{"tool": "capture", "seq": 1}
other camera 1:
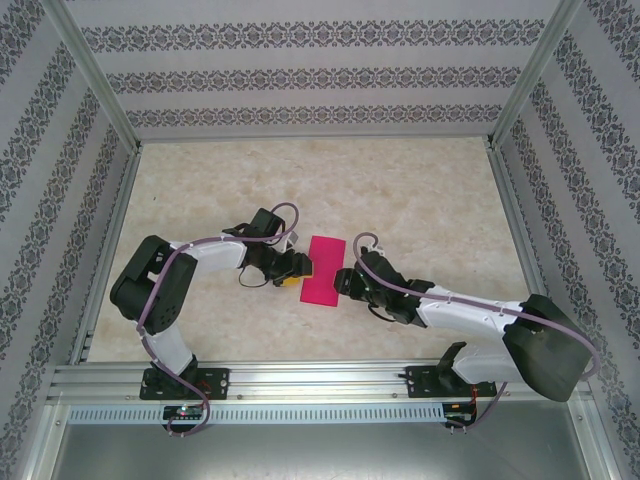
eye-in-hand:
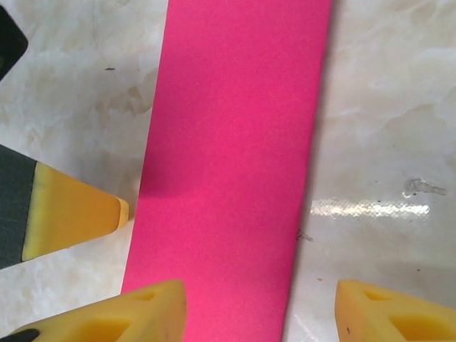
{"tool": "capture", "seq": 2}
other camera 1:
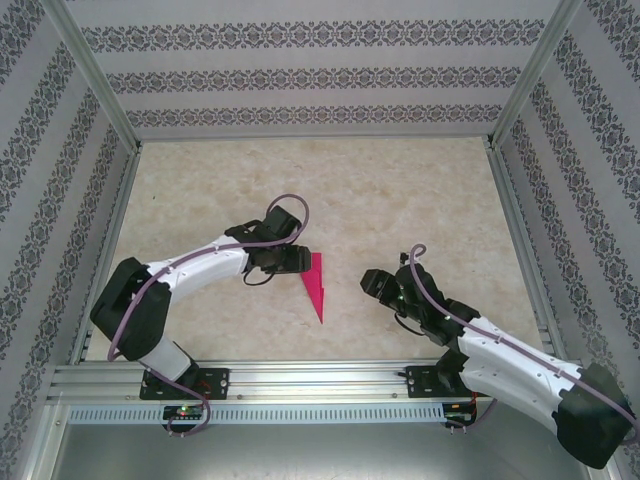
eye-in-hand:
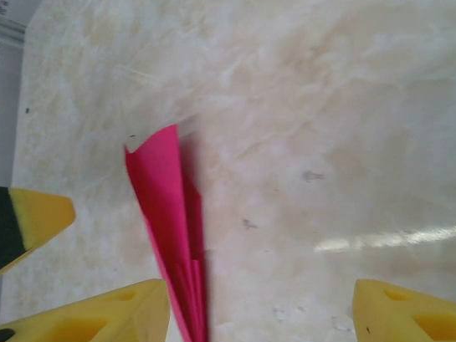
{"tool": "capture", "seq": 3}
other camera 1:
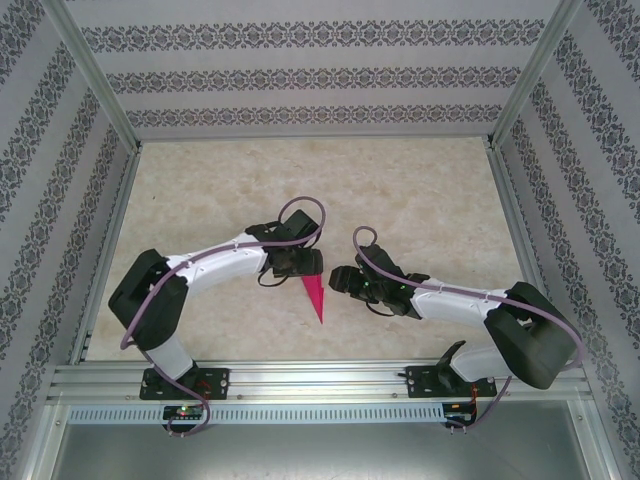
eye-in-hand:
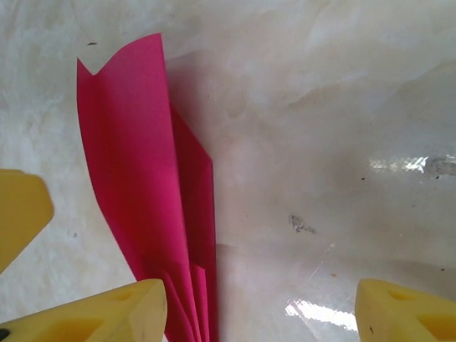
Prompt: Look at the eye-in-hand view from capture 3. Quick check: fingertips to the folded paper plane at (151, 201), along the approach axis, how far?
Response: Close to 51 mm.

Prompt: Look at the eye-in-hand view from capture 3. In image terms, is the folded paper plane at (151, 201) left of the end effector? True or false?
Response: True.

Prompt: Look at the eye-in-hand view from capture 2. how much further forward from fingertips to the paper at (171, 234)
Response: Close to 123 mm.

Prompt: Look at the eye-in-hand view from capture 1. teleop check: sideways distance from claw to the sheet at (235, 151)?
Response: Close to 12 mm to the left.

